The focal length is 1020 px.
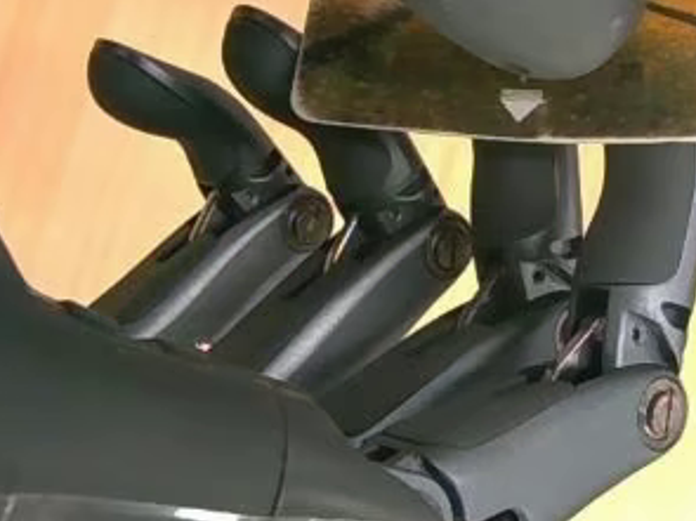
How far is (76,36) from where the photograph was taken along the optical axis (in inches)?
8.73

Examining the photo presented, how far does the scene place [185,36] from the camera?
0.226m

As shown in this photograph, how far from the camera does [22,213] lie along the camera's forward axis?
229 mm

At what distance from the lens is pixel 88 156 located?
0.750 ft
